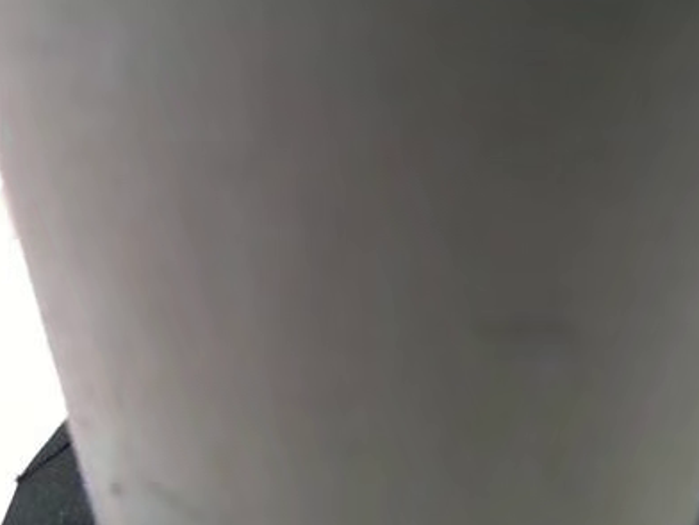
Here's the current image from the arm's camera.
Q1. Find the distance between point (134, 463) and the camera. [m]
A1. ~0.060 m.

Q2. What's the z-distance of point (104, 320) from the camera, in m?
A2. ~0.054 m.

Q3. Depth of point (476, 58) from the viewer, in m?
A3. ~0.043 m.

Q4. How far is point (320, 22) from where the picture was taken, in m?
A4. ~0.042 m.

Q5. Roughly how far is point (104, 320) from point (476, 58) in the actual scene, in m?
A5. ~0.033 m.

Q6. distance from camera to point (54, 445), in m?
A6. ~0.075 m.

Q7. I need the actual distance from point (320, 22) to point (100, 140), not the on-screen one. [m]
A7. ~0.017 m.

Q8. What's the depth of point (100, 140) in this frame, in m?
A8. ~0.047 m.

